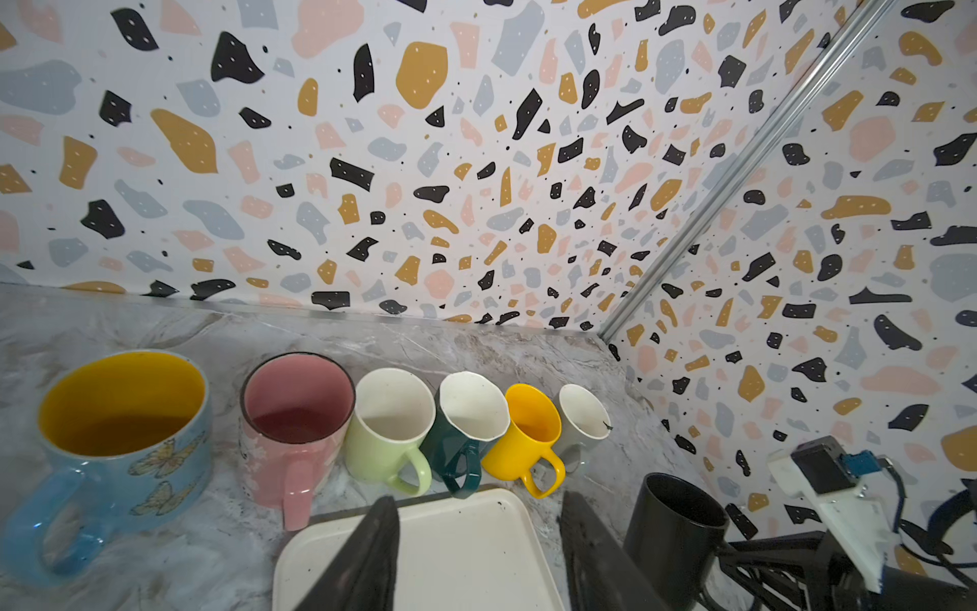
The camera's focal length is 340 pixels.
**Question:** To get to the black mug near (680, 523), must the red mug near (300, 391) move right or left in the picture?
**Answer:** right

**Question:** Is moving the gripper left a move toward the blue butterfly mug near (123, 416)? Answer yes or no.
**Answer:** Yes.

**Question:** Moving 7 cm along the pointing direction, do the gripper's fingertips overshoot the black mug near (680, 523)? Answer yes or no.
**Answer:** No.

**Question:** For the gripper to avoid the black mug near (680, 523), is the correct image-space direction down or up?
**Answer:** up

